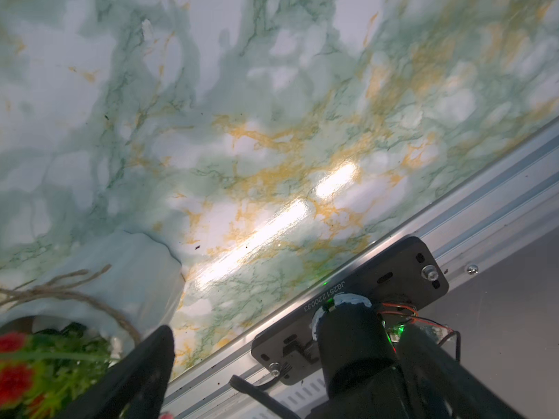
Prompt: Are the gripper fingertips closer than 30cm to the twine-tied white pot at (106,283)? True or false?
Response: true

Prompt: Tell me which way, left or right, the TCP should go for the arm bases at (350,348).
Response: Hmm, right.

Prompt: What is the projected distance from the fingertips to the arm bases at (350,348) along the approach direction?
Response: Looks like 5.8cm.

